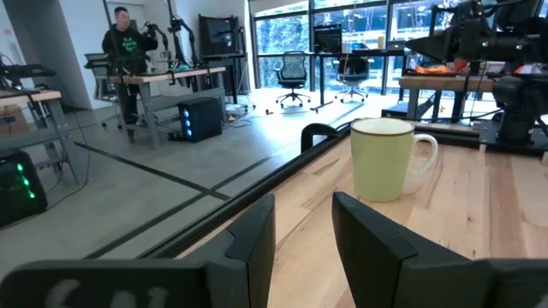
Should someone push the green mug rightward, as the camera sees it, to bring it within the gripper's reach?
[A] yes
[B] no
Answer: B
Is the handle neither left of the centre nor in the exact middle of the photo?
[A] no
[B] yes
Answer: B
